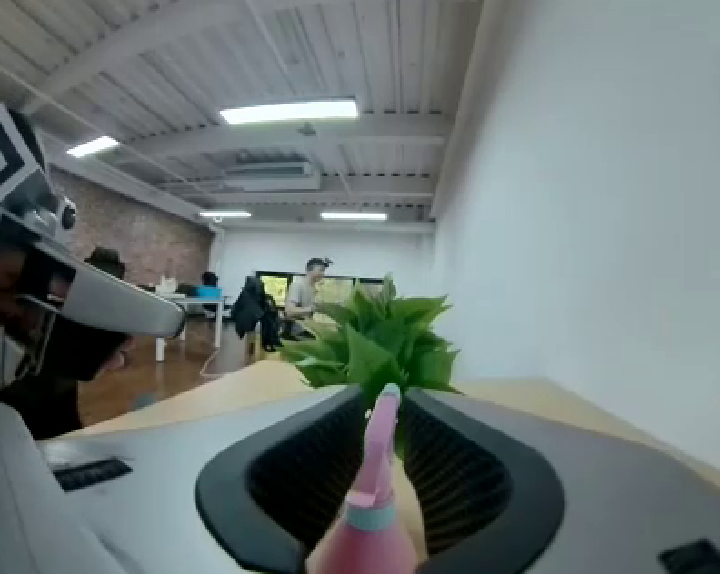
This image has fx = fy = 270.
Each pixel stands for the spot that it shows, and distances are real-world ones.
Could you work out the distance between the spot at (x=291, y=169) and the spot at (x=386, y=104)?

My estimate is 6.3 feet.

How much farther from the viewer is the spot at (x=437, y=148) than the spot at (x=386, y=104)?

by 2.6 feet

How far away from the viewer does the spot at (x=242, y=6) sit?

About 4.1 feet from the camera.

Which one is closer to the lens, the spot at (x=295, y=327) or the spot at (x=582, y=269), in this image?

The spot at (x=582, y=269), it seems.

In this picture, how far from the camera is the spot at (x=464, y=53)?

Close to 5.9 feet.

